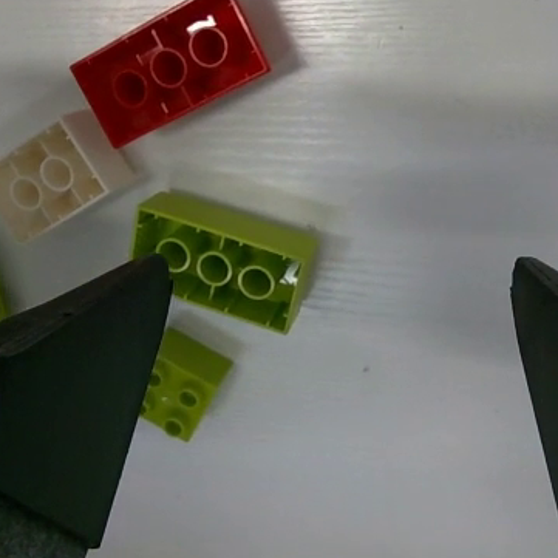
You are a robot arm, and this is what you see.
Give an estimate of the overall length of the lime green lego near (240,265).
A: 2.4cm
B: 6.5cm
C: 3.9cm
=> B
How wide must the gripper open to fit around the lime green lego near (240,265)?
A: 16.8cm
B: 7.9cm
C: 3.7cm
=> C
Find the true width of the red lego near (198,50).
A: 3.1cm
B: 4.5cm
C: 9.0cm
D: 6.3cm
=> A
